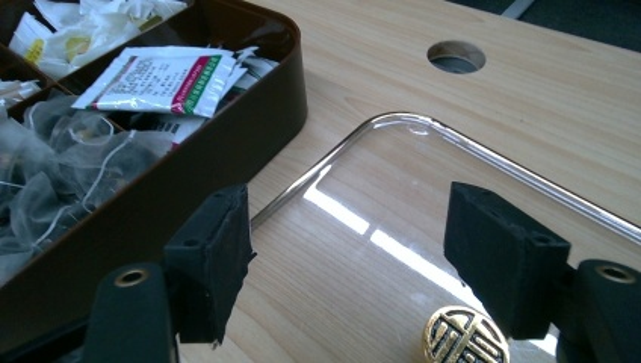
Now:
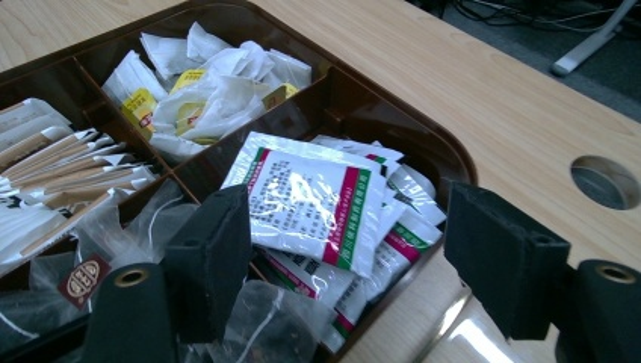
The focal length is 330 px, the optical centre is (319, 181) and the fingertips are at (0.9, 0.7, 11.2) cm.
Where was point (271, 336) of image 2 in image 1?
[122, 159]
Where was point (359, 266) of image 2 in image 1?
[201, 111]
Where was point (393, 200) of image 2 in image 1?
[238, 69]
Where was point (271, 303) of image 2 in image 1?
[122, 139]
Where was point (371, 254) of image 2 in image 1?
[214, 104]
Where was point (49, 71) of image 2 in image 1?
out of view
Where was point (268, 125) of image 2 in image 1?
[144, 43]
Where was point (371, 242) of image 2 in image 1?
[215, 96]
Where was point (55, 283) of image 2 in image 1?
out of view
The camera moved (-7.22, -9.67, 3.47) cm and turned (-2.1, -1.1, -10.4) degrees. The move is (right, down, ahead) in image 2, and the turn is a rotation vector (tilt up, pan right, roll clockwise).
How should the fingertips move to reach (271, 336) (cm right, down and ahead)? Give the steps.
Match in image 1: (122, 159)
Lens distortion: small
Without the rotation = (122, 159) rotated by (2.1, 1.1, 10.4) degrees = (138, 113)
Parallax in y = 113 - 336 = -223 px
Pixels from centre = 113 - 181 = -68 px
Depth = (focal length * move down - pixels from centre * move ahead) / parallax = (330 * (-9.67) - (-68) * 3.47) / (-223) = (-3191.1 - (-235.96)) / (-223) = -2955.14 / (-223) = 13.3 cm
Right of the camera = (x - centre x) * depth / focal length = (271 - 319) * 13.3 / 330 = -1.9 cm
Down from the camera = (y - centre y) * depth / focal length = (336 - 181) * 13.3 / 330 = 6.2 cm
Offset = (right, down, depth) - fingertips = (-1.9, 6.2, 13.3) - (0.9, 0.7, 11.2) = (-2.8, 5.5, 2.1) cm
Between the fingers? no
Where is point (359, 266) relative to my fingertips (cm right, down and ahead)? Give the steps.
Match in image 1: (201, 111)
Lens distortion: small
Without the rotation = (201, 111) rotated by (2.1, 1.1, 10.4) degrees = (223, 79)
Parallax in y = 79 - 266 = -187 px
Pixels from centre = 79 - 181 = -102 px
Depth = (focal length * move down - pixels from centre * move ahead) / parallax = (330 * (-9.67) - (-102) * 3.47) / (-187) = (-3191.1 - (-353.94)) / (-187) = -2837.16 / (-187) = 15.2 cm
Right of the camera = (x - centre x) * depth / focal length = (359 - 319) * 15.2 / 330 = 1.8 cm
Down from the camera = (y - centre y) * depth / focal length = (266 - 181) * 15.2 / 330 = 3.9 cm
Offset = (right, down, depth) - fingertips = (1.8, 3.9, 15.2) - (0.9, 0.7, 11.2) = (0.9, 3.2, 4.0) cm
Between the fingers? no
